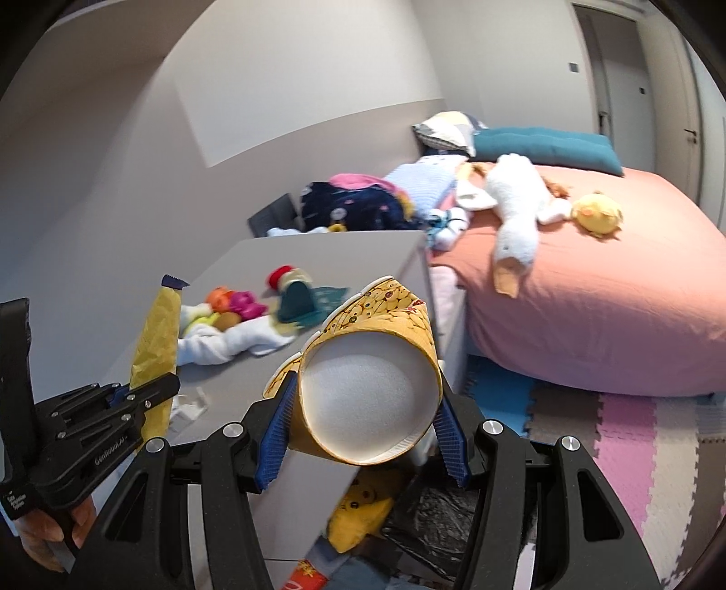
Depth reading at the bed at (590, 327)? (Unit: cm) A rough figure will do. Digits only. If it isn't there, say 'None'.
61
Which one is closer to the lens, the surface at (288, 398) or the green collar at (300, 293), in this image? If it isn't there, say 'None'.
None
